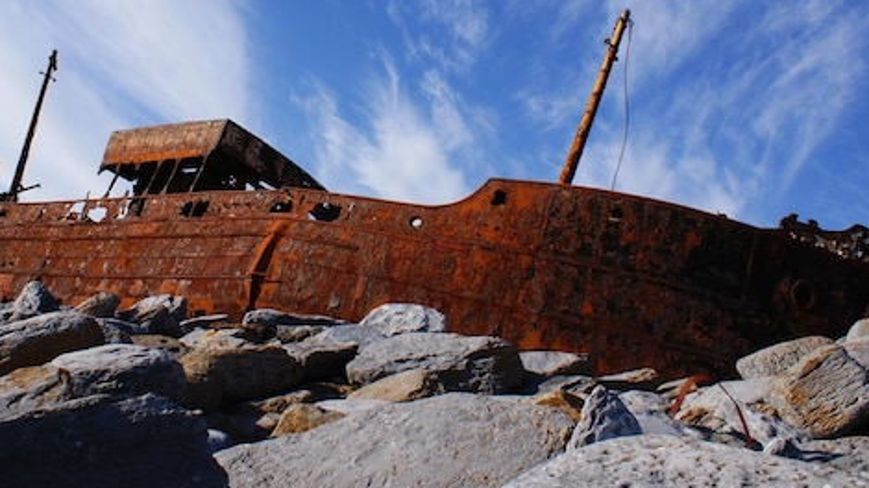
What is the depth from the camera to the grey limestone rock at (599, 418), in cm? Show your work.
Opposite edges: (565, 446), (641, 429)
Real size across the view ~ 28.1 cm
Size in the image = sqrt((641 - 565)**2 + (446 - 429)**2) = 78 px
Focal length ~ 790 px
Distance from the camera = focal length * real size / size in the image = 790 * 28.1 / 78 = 284.6 cm
